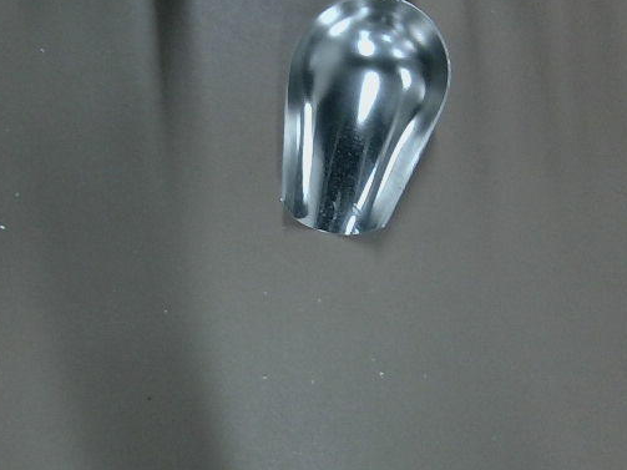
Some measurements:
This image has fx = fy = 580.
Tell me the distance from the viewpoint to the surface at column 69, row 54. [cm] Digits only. 36.9
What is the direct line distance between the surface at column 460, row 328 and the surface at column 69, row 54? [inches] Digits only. 12.6
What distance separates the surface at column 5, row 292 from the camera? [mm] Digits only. 369
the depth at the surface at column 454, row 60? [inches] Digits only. 15.6
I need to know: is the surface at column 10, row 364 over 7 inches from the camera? yes
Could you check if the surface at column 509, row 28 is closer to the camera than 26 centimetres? no
